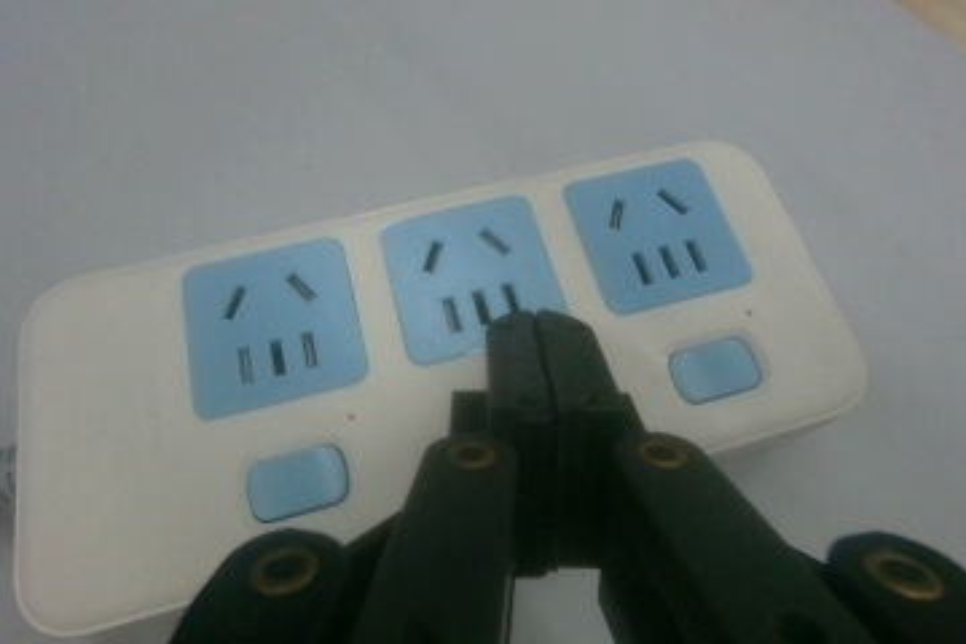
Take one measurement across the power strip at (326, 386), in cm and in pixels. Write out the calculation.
Real size ≈ 16.4 cm
Edges: (19, 474), (804, 250)
Apparent size = √((804 − 19)² + (474 − 250)²) = 816 px
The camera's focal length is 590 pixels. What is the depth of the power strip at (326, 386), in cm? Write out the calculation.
Distance from the camera = focal length × real size ÷ apparent size = 590 × 16.4 ÷ 816 = 11.9 cm
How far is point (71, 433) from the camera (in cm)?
10.9
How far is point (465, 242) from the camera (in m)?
0.126
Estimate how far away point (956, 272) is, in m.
0.162
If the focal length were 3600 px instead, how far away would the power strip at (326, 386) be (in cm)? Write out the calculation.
Distance from the camera = focal length × real size ÷ apparent size = 3600 × 16.4 ÷ 816 = 72.4 cm
